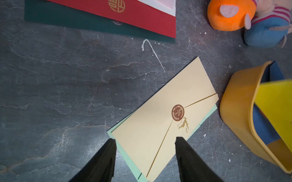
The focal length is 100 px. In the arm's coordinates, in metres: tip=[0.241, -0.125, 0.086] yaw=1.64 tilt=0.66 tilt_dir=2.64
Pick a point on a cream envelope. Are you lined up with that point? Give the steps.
Cream envelope: at (158, 118)
Spot straight below the gripper: (127, 123)
Offset right in the image ≈ 0.056 m
Offset up in the image ≈ 0.004 m
Image right, in the arm's axes = (cos(yaw), sin(yaw)) = (cos(1.64), sin(1.64)) = (-0.069, 0.998)
Image up, in the arm's axes = (-sin(yaw), cos(yaw)) = (-0.998, -0.069)
Move = offset right × image right + offset up × image up = 0.056 × (-0.069, 0.998) + 0.004 × (-0.998, -0.069) = (-0.008, 0.056) m
Target = tip + move = (0.241, -0.125) + (-0.008, 0.056) = (0.233, -0.069) m
Distance to move = √((-0.008)² + 0.056²) = 0.057 m
Lined up (within 0.02 m)? 0.057 ≥ 0.02, so no
